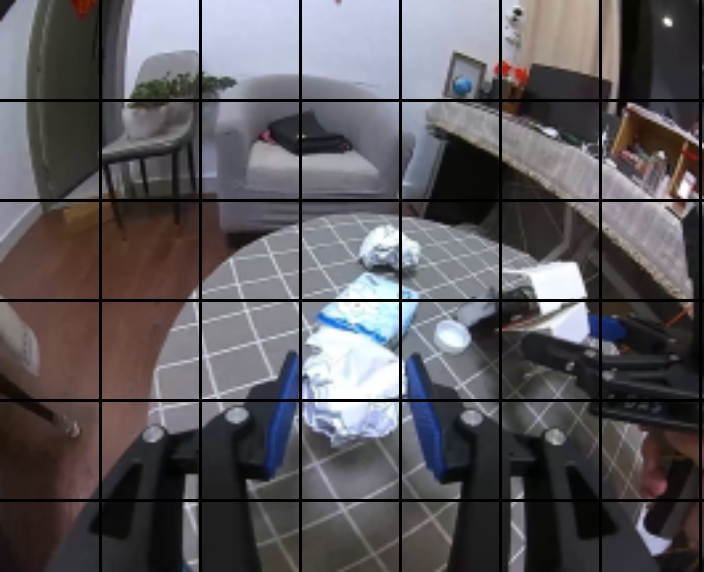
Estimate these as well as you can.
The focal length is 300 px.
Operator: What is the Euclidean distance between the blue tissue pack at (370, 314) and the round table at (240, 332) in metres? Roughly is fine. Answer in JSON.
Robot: {"estimate_m": 0.10}
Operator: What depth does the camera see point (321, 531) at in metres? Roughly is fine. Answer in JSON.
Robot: {"estimate_m": 0.11}
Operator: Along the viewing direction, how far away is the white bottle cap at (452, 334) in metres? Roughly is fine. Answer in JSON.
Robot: {"estimate_m": 0.24}
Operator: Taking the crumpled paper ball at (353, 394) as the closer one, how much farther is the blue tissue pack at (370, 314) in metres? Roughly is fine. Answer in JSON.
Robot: {"estimate_m": 0.12}
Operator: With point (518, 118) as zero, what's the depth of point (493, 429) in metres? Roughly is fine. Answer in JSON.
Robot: {"estimate_m": -1.03}
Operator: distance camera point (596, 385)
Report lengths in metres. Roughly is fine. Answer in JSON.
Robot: {"estimate_m": 0.10}
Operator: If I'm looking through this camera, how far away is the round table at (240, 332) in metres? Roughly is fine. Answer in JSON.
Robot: {"estimate_m": 0.21}
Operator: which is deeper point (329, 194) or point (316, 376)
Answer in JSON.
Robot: {"estimate": "point (329, 194)"}
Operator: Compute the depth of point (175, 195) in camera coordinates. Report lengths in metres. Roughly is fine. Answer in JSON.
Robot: {"estimate_m": 1.03}
